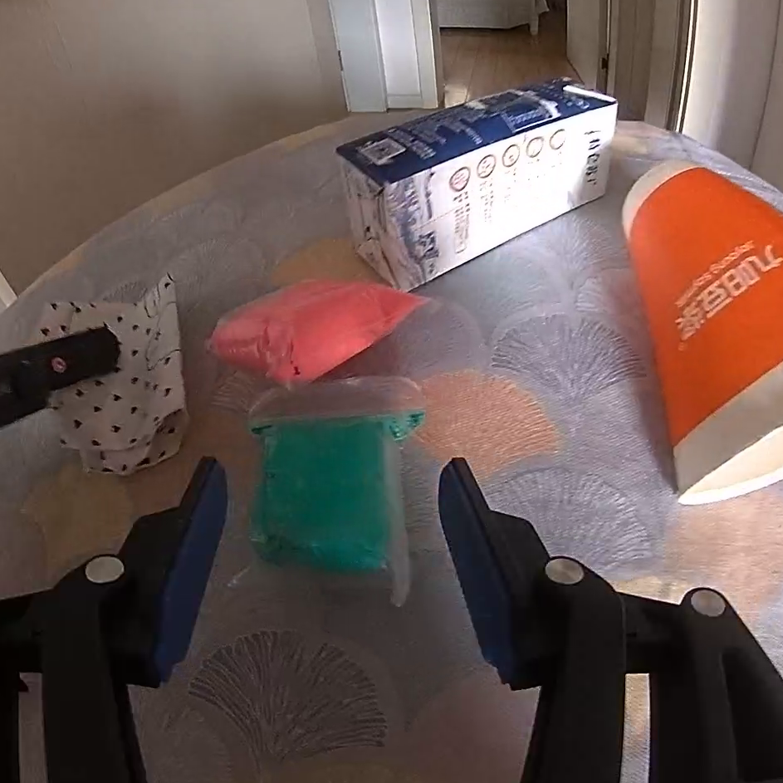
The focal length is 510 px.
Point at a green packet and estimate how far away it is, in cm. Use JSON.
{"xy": [331, 482], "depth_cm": 14.5}
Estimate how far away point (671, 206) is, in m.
0.165
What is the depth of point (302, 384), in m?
0.174
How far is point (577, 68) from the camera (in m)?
2.417
